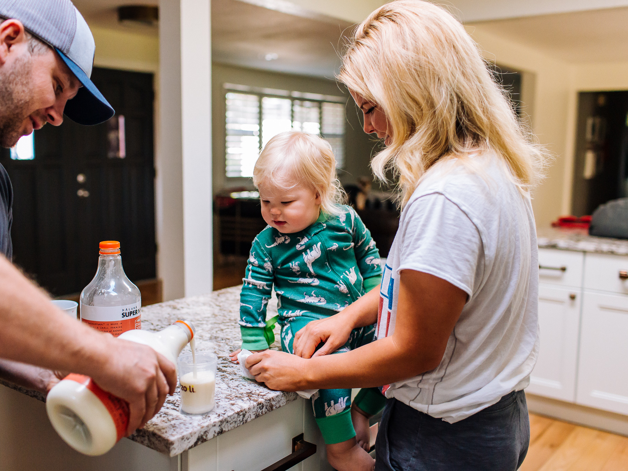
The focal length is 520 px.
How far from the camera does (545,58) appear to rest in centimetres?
578

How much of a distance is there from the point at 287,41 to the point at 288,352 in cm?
541

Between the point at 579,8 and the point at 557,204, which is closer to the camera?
the point at 579,8

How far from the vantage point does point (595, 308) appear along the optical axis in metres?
2.58

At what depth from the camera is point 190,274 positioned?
264 cm

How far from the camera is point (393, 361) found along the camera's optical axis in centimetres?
79

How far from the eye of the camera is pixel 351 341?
1.16 meters

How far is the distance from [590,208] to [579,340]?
470cm

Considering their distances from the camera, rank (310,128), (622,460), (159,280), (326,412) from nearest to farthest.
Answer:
(326,412), (622,460), (159,280), (310,128)

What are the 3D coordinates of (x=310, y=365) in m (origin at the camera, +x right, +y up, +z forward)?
(-0.01, -0.22, 0.90)

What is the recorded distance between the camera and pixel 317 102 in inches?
350

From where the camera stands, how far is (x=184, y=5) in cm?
246

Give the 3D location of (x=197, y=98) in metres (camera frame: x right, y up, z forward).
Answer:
(-0.58, 0.68, 2.56)

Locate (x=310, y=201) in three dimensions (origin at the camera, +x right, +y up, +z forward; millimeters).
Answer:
(-7, 74, 1142)

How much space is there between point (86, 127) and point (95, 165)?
1.34 feet

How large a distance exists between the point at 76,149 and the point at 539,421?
4.65 meters

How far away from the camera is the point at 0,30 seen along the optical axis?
2.23 ft

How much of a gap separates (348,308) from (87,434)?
0.57 m

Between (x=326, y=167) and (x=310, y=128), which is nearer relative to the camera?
(x=326, y=167)

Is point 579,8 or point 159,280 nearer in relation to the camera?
point 579,8

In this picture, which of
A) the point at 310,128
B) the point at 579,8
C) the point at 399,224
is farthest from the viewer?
the point at 310,128

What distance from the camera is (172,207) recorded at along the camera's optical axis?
263 centimetres

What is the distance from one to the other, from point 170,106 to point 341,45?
4325mm
